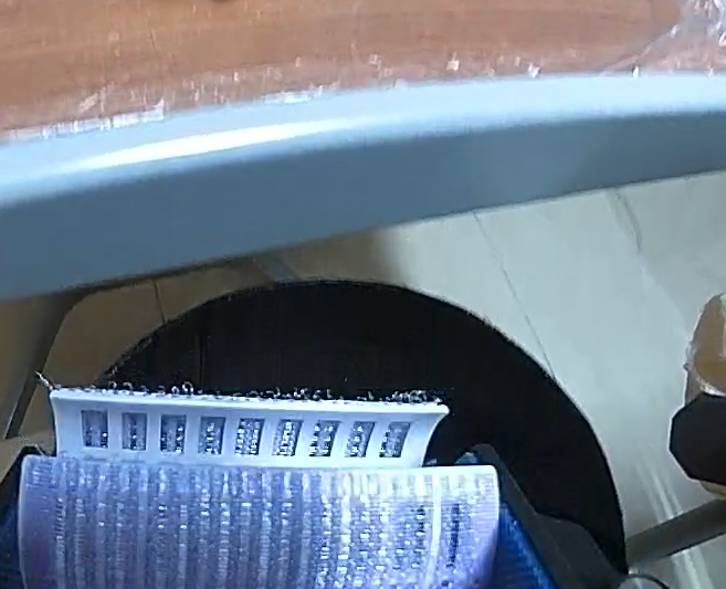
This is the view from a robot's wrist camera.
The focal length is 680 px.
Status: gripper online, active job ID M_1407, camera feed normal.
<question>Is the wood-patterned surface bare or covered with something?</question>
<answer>Covered with clear plastic</answer>
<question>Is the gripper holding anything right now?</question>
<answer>No, the gripper doesn't appear to be holding anything.</answer>
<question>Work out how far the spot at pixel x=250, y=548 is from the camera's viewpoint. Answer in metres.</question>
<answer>0.088</answer>
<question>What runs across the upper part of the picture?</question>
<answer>It is a wood-patterned tabletop with a grey edge.</answer>
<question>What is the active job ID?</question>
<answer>M_1407</answer>
